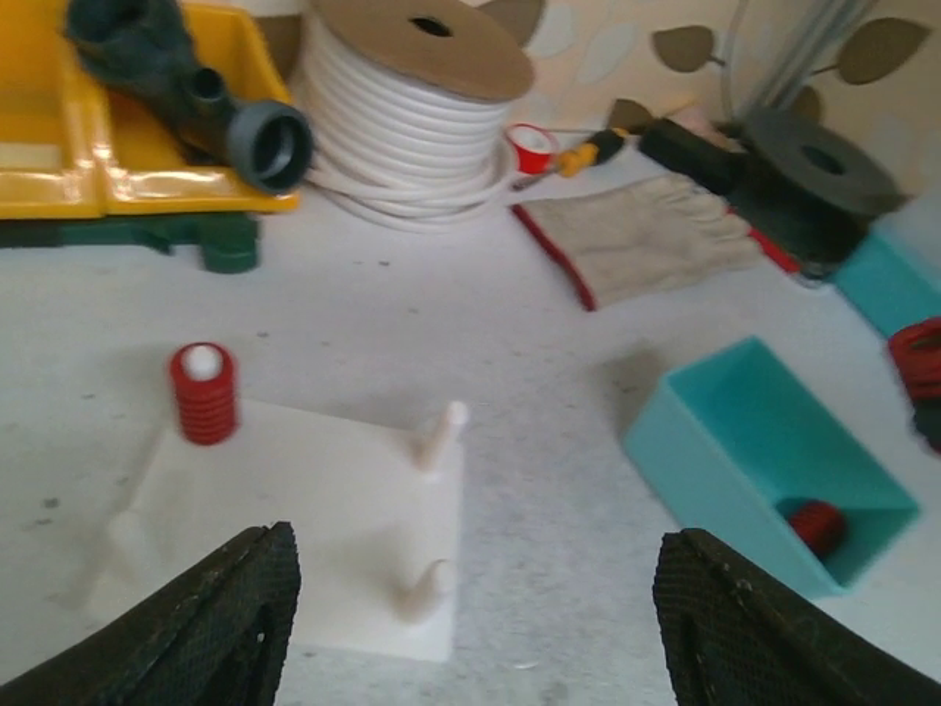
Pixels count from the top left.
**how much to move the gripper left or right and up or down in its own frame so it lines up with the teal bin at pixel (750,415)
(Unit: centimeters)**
18.7 centimeters right, then 13.7 centimeters down

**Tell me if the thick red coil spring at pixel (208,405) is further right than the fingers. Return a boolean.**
false

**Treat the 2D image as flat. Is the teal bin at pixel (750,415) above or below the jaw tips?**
above

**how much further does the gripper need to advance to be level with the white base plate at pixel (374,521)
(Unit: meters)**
around 0.159 meters

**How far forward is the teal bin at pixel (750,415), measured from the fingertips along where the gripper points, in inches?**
around 10.9 inches

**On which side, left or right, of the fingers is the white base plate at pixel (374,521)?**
left

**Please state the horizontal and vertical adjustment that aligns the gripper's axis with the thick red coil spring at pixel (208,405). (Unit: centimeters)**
12.9 centimeters left, then 6.2 centimeters down

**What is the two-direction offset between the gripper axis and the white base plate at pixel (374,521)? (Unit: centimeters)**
5.7 centimeters left, then 13.1 centimeters down

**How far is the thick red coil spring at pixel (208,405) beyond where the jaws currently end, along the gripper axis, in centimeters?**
around 15.8 centimeters

